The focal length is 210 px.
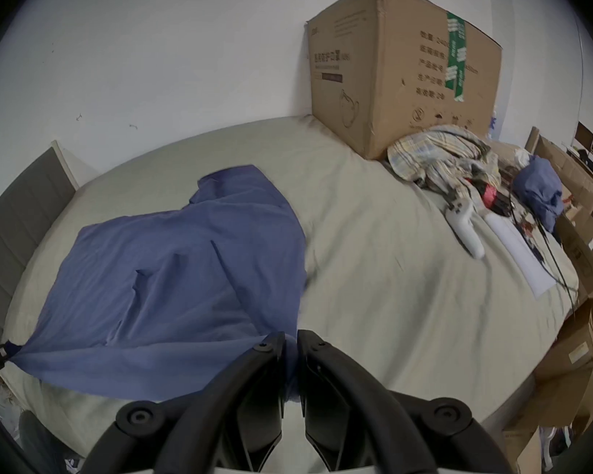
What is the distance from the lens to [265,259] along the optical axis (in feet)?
0.907

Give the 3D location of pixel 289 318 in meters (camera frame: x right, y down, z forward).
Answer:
(-0.008, 0.094, 0.227)

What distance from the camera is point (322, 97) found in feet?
2.412

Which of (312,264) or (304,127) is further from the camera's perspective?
(304,127)

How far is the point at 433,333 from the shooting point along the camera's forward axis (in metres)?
0.201

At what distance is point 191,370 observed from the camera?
175mm

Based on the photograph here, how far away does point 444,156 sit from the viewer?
40.7 centimetres

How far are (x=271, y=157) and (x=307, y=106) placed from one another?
583 mm

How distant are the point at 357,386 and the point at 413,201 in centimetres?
41.1

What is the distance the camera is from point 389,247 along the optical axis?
30.3 cm

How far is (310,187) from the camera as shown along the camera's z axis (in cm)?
43.0

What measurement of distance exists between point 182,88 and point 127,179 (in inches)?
19.37

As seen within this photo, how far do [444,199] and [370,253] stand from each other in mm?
263

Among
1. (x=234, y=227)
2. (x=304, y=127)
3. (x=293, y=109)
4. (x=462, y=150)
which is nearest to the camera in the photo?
(x=234, y=227)

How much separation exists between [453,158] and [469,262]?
1.012 ft

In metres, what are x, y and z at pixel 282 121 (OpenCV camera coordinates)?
(-0.064, -0.531, 0.853)

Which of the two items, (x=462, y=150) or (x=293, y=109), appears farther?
(x=293, y=109)

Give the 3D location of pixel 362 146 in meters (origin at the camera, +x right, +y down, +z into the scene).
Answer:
(0.187, -0.257, 0.530)

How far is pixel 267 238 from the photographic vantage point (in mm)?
297

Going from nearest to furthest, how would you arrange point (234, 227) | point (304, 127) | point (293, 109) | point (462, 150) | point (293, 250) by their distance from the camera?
point (293, 250) < point (234, 227) < point (462, 150) < point (304, 127) < point (293, 109)

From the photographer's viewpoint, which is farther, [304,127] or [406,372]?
[304,127]

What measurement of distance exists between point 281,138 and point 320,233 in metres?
0.482

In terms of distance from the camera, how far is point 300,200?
40.0cm
